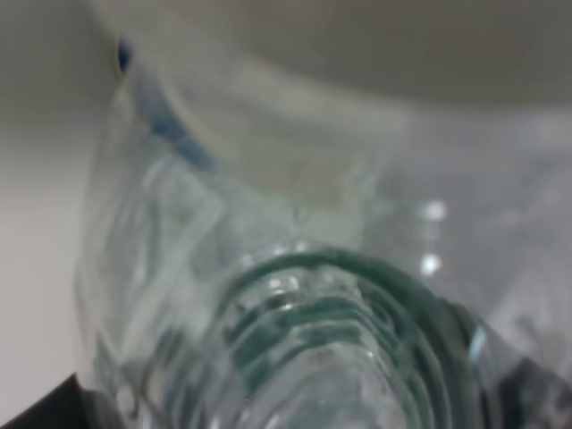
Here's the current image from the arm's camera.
point 5,341-point 160,147 closer to camera: Point 5,341
Euclidean point 5,341–point 160,147: 4.1 inches
point 130,214 depth value: 9.5 inches
point 53,219 distance from point 130,88: 2.6 inches
point 51,165 camera distance: 8.5 inches
point 130,88 depth: 9.5 inches
